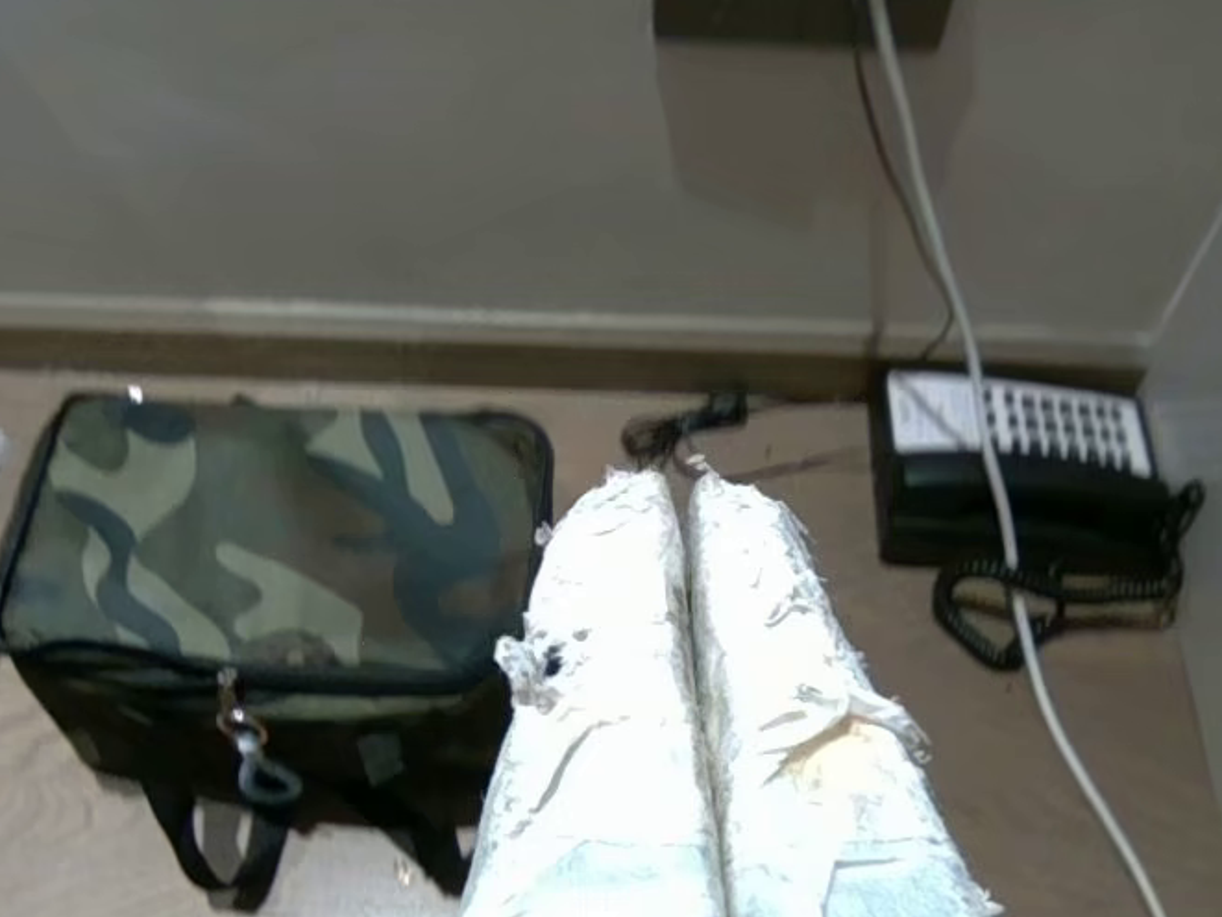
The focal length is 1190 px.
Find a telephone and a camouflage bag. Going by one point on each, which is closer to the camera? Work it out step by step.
Telephone: pixel (1100, 514), depth ≈ 85.2 cm
Camouflage bag: pixel (263, 561), depth ≈ 68.9 cm
Comparison: 68.9 < 85.2
Closer: camouflage bag
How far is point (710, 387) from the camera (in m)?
0.970
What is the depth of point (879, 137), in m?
0.775
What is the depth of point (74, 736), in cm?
75.7
